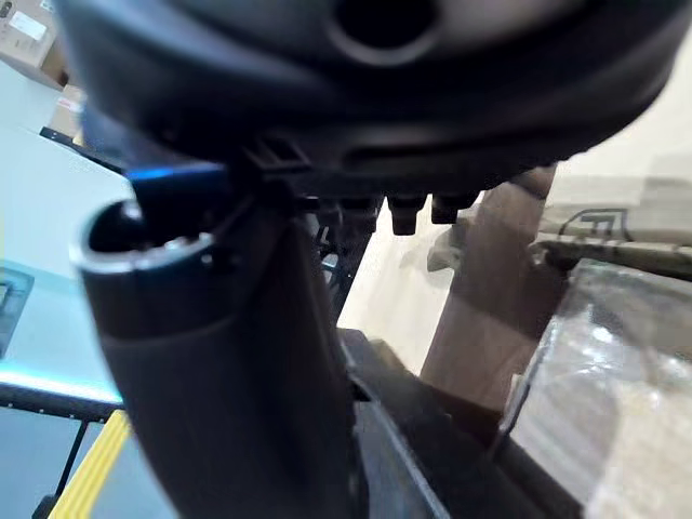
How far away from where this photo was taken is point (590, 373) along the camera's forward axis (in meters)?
0.084

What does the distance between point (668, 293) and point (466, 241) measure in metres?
0.073

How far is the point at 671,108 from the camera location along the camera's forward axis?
0.303 ft

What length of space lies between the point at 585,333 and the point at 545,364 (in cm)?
1.4

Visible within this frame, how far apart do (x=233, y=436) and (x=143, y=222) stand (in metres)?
0.036

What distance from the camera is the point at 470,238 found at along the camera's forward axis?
14.0cm

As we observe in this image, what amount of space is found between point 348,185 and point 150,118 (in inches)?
1.33

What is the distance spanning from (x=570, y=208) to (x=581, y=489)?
80 mm

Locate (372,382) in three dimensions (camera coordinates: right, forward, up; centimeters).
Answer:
(0.5, 8.7, -3.1)

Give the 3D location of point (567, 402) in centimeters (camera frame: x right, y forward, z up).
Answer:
(5.7, 8.6, -3.6)

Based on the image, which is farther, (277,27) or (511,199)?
(511,199)

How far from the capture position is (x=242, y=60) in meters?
0.042

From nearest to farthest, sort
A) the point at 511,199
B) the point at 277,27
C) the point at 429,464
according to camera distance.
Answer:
the point at 277,27 < the point at 429,464 < the point at 511,199

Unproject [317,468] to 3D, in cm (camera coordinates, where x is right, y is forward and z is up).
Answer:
(-0.7, 6.4, -4.0)

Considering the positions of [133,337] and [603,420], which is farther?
[603,420]

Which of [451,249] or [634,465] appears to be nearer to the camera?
[634,465]

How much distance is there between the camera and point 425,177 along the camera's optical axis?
61 millimetres

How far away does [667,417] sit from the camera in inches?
2.69

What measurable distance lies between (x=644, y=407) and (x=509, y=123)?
0.071 metres

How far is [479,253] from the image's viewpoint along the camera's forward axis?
135 millimetres

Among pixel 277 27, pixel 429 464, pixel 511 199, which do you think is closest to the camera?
pixel 277 27

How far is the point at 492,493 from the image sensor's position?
0.062m

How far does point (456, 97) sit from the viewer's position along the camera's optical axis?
4.7 cm
